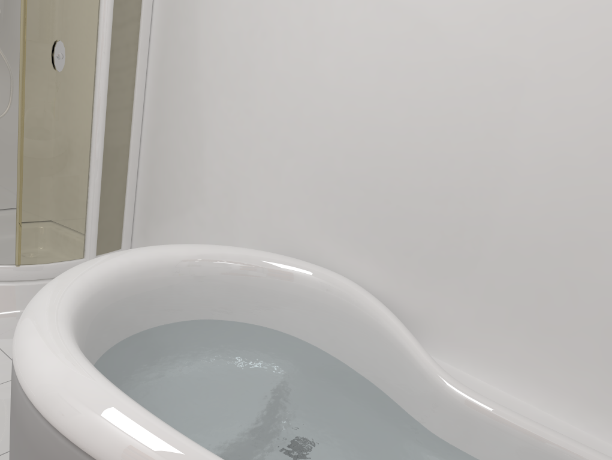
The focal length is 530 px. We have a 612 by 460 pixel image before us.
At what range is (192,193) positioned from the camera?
2.18 meters

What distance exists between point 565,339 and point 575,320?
59mm

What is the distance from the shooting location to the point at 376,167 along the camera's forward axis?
165 centimetres

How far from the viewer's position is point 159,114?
88.3 inches

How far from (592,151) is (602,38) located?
0.26 m

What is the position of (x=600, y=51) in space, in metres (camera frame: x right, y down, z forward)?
(0.70, -0.42, 1.25)

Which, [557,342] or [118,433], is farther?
[557,342]

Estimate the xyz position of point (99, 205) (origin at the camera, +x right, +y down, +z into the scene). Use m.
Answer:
(-0.87, -0.10, 2.22)

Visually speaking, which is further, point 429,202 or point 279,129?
point 279,129

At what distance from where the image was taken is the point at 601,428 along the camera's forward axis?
136cm

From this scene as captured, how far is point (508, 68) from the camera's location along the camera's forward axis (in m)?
1.38

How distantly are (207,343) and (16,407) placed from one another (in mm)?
585

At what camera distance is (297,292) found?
5.53 ft

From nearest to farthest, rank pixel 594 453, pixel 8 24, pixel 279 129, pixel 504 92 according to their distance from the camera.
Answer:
pixel 594 453 < pixel 504 92 < pixel 279 129 < pixel 8 24

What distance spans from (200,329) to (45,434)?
0.69m

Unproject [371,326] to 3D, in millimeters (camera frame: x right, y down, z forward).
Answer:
(189, 279, 1542)

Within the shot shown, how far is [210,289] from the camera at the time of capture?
65.9 inches

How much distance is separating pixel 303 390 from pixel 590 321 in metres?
0.76

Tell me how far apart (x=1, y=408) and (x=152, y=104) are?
128 cm

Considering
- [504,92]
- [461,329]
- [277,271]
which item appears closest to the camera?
[504,92]

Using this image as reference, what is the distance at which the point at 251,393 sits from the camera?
4.48 ft

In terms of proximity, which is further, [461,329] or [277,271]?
[277,271]

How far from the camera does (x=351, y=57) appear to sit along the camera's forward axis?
1.65m
